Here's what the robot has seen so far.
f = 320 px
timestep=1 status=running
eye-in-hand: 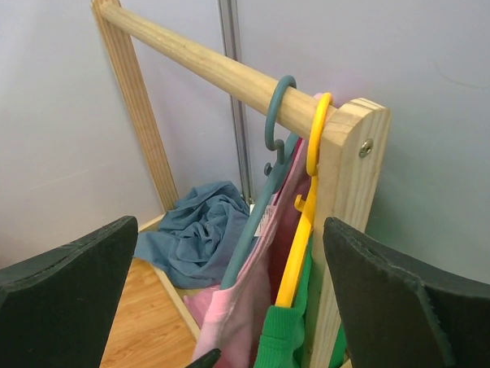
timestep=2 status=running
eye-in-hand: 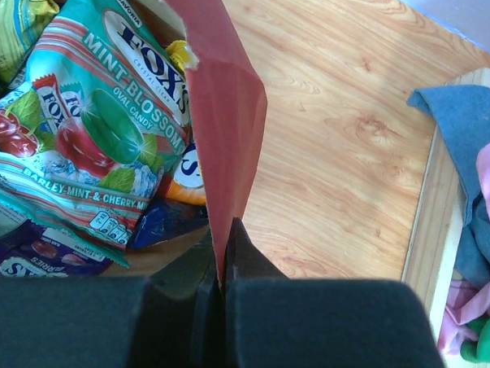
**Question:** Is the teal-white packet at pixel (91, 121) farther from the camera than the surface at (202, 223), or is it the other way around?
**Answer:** The surface at (202, 223)

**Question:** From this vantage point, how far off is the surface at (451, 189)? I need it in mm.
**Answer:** About 333 millimetres

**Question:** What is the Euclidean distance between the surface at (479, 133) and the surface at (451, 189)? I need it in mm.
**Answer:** About 62 millimetres

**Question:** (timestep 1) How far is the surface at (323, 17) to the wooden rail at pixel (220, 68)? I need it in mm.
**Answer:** About 216 millimetres

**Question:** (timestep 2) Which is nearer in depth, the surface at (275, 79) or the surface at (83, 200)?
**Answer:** The surface at (83, 200)

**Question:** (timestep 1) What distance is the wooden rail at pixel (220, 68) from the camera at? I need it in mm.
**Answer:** About 274 millimetres

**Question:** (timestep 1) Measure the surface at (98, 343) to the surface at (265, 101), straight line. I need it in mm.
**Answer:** About 183 millimetres

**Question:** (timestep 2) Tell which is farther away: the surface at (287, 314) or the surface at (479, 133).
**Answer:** The surface at (479, 133)

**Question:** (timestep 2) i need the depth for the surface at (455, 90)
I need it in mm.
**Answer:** About 332 millimetres

